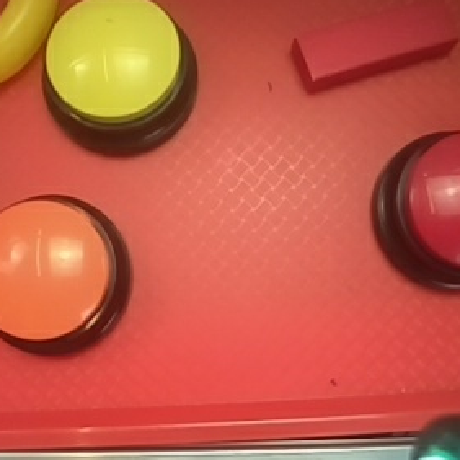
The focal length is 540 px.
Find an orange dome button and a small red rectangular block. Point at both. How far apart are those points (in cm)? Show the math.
Orange dome button: at (44, 273), depth ≈ 27.7 cm
Small red rectangular block: at (374, 46), depth ≈ 30.2 cm
Offset in the image plane ≈ 22.3 cm
Depth offset = 30.2 − 27.7 = 2.5 cm
Straight-line distance = √(offset in the image plane² + depth offset²) = √(22.3² + 2.5²) = 22.4 cm
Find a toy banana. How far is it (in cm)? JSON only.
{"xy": [13, 18], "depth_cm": 29.9}
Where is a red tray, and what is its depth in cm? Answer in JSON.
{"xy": [255, 384], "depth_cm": 30.1}
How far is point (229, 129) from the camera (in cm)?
31.1
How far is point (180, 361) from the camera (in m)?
0.302
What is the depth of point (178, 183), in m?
0.309
